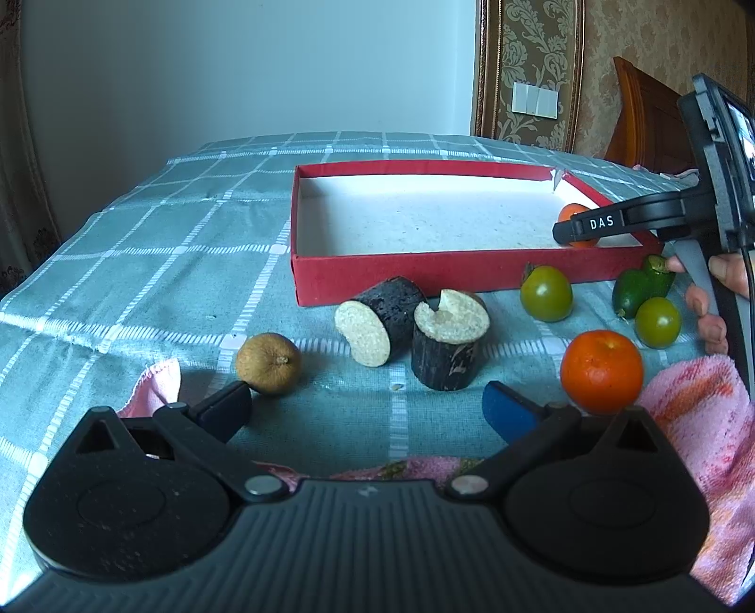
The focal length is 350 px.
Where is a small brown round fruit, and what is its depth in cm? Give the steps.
Position in the image: (268, 360)
Endpoints: (245, 342), (294, 384)
Size in the image = sqrt((294 - 245)^2 + (384 - 342)^2) = 65 px
Actual size ≈ 2.8 cm
Distance from the camera = focal length * actual size / size in the image = 350 * 2.8 / 65 = 15.1 cm
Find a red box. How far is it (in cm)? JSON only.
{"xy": [439, 224], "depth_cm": 28.7}
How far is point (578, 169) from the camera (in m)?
0.508
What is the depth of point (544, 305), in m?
0.182
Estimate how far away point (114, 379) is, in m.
0.150
